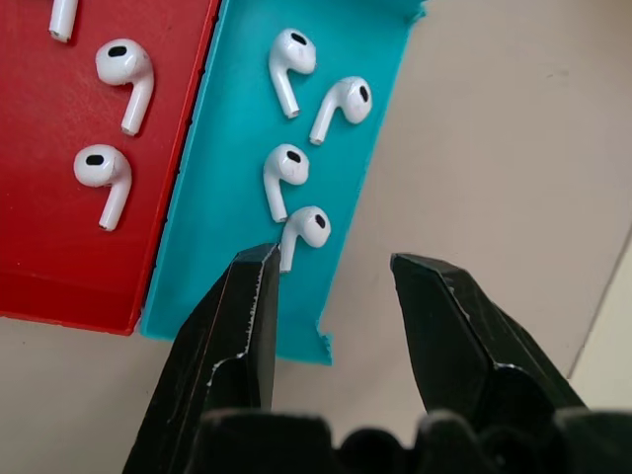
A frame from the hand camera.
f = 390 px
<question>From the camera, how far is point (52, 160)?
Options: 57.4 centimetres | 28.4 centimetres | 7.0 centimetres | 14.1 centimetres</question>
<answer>14.1 centimetres</answer>
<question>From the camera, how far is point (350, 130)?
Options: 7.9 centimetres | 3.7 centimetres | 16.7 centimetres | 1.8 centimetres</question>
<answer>16.7 centimetres</answer>
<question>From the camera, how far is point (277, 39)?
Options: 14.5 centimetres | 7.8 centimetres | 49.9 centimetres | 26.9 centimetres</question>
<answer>14.5 centimetres</answer>
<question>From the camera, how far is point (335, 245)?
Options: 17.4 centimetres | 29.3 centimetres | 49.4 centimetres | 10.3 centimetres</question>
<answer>17.4 centimetres</answer>
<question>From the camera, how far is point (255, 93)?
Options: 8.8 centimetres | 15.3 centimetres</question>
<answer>15.3 centimetres</answer>
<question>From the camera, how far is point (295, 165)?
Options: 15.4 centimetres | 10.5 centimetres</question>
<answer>15.4 centimetres</answer>
